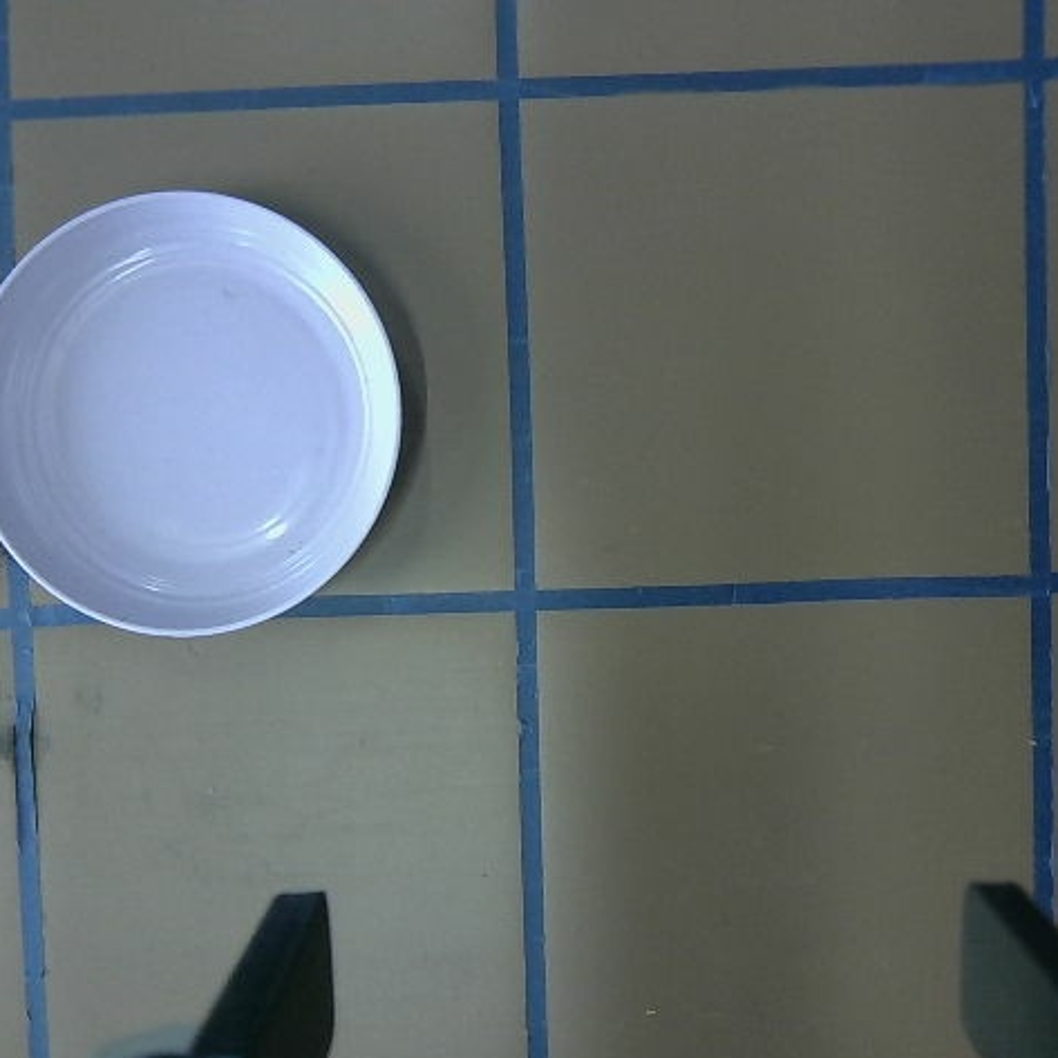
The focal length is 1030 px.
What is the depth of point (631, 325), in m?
0.482
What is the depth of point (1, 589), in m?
0.491
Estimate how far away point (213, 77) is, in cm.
48.3
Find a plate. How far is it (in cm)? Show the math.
Pixel: (182, 381)
Edges: (181, 193), (181, 634)
Size in the image = 634 - 193 = 441 px
Real size ≈ 19.8 cm
Depth = focal length × real size / size in the image = 1030 × 19.8 / 441 = 46.2 cm
